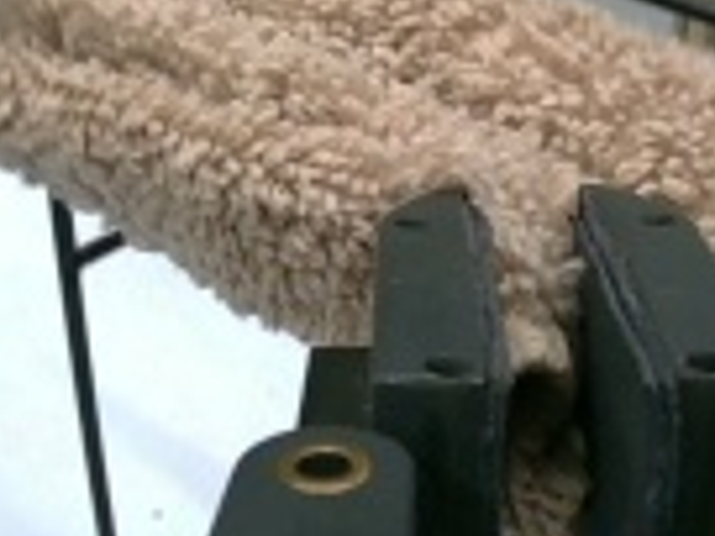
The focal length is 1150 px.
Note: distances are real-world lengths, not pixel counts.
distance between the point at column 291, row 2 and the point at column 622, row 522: 82 millimeters
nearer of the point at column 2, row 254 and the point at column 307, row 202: The point at column 307, row 202
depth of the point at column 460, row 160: 112 millimeters
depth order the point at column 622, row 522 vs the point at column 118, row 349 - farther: The point at column 118, row 349
